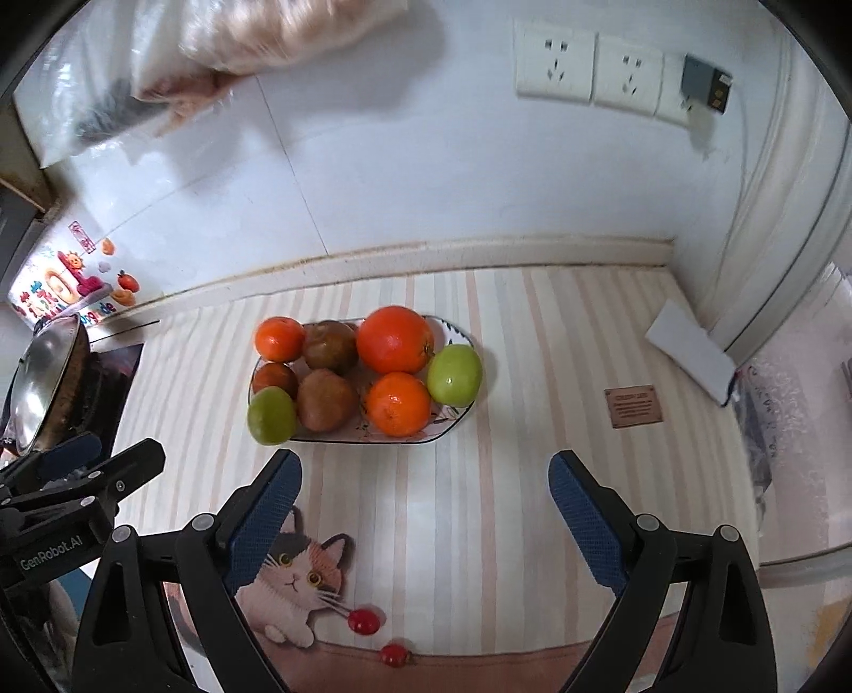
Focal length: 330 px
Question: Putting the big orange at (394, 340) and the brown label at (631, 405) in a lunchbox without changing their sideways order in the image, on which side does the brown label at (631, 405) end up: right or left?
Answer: Right

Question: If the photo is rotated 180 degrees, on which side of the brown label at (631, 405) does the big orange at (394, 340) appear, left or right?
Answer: Right

